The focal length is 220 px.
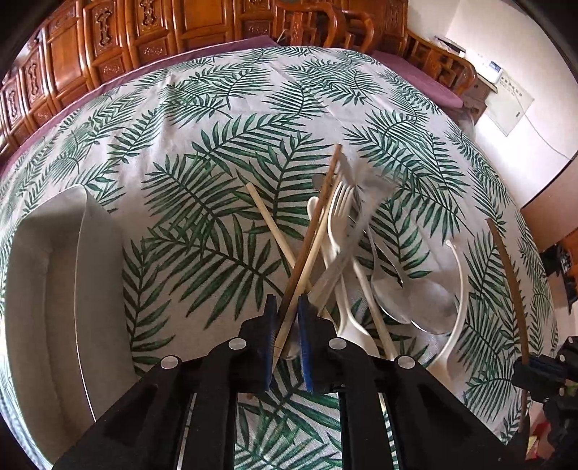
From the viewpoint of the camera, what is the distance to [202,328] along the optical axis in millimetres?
126

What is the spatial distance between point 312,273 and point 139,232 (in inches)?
5.37

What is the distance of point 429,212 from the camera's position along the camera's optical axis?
0.183 m

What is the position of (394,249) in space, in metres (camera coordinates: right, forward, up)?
(0.083, 0.162, -0.002)

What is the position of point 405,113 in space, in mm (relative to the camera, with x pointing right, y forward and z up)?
(183, 266, 206)

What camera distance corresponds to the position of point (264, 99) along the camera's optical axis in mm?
233

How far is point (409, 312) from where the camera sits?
0.457 feet

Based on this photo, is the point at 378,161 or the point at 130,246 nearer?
the point at 130,246

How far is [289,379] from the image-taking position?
0.387 ft

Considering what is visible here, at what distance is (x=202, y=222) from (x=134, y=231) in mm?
61

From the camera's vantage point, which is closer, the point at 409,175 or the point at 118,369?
the point at 118,369

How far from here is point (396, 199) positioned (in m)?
0.183

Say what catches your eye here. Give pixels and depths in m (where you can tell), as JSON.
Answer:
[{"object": "pale chopstick", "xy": [314, 250], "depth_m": 0.148}, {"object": "white plastic fork", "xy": [337, 217], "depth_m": 0.155}, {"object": "white ladle", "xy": [463, 289], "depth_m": 0.138}, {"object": "leaf-print tablecloth", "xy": [202, 152], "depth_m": 0.186}, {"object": "grey tray", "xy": [43, 289]}, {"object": "dark brown chopstick", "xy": [324, 195], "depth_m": 0.165}]

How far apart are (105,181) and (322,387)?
25.3cm

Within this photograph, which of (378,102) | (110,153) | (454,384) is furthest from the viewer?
(378,102)

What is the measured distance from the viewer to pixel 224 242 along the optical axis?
0.495 feet

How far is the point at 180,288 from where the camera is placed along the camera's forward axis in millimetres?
134
